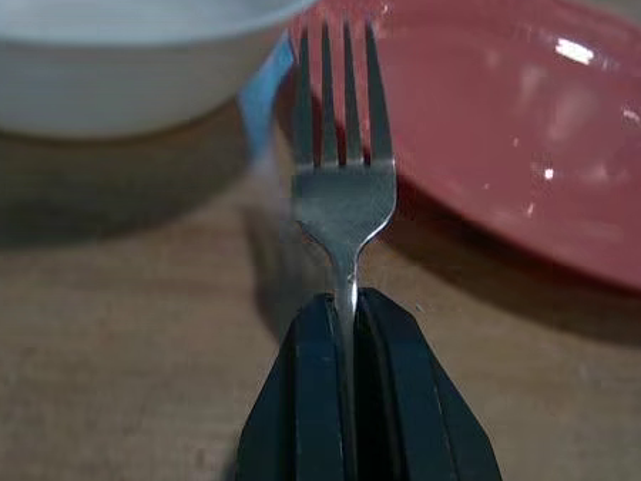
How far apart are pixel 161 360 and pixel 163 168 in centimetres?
6.3

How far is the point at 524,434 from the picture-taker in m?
0.13

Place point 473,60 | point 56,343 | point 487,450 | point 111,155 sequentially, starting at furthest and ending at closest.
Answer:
point 473,60 > point 111,155 > point 56,343 > point 487,450

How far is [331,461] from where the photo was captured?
0.219ft

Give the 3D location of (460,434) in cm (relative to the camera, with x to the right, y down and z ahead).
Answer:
(1.7, 2.4, 7.4)

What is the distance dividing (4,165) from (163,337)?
0.226 ft

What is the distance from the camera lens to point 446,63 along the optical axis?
9.45 inches

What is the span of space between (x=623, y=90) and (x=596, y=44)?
2.8 centimetres

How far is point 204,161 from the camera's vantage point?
0.545ft

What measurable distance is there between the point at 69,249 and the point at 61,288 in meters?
0.01

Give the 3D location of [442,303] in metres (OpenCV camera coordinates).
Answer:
(0.030, 0.016, 0.147)

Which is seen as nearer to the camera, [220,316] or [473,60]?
[220,316]

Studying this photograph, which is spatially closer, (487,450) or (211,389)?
(487,450)

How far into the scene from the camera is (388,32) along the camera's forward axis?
0.24m

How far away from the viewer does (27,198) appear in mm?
141

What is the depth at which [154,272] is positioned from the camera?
5.26 inches

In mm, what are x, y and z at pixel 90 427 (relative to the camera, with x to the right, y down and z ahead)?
(-43, 35, 106)

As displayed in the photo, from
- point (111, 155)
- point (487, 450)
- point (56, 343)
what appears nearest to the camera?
point (487, 450)

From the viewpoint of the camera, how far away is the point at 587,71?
26.2cm

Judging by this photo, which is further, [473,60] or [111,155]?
[473,60]

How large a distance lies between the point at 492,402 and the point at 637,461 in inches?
1.27

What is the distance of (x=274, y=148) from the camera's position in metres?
0.18
